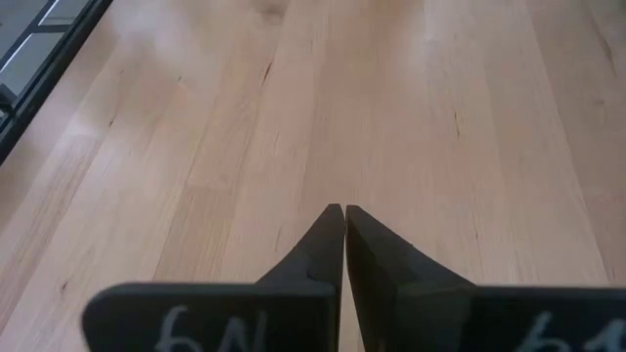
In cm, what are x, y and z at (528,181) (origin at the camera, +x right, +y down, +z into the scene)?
(14.7, 0.4, 21.5)

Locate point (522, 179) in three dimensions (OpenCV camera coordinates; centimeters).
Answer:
(14.3, 0.2, 21.6)

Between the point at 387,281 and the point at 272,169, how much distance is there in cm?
18.8

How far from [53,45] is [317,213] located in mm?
381

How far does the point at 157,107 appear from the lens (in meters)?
0.296

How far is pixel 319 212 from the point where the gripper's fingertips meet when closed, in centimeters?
11.5

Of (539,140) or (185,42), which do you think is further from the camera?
(185,42)

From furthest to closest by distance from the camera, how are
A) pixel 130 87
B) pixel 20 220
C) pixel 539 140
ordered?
pixel 130 87 → pixel 20 220 → pixel 539 140

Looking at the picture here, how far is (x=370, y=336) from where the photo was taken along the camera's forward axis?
0.082 m

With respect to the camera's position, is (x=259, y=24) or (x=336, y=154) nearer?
(x=336, y=154)

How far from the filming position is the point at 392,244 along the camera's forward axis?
7.8cm

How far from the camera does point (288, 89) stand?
28.6 cm

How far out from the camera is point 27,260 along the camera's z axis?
23.5 cm

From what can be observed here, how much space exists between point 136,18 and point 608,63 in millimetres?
475

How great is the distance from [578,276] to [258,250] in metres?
0.194

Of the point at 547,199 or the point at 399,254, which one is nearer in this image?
the point at 399,254

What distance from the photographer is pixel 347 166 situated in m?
0.239

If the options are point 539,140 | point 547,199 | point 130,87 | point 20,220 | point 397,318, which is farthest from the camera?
point 130,87

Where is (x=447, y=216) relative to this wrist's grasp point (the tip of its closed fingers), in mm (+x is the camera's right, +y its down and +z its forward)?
(78, 8, 101)

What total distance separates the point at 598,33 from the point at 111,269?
43.2 centimetres

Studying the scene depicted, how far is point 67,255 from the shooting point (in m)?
0.232

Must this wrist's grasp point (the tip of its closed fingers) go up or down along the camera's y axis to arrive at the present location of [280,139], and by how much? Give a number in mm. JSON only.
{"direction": "up", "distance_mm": 48}

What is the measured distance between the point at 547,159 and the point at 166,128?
301mm

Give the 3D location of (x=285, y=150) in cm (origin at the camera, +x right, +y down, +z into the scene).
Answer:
(-2.2, -2.0, 25.4)

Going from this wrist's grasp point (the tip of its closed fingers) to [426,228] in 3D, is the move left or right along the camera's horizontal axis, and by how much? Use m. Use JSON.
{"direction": "right", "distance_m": 0.064}

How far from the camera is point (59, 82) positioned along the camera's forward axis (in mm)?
335

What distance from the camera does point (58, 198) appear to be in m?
0.259
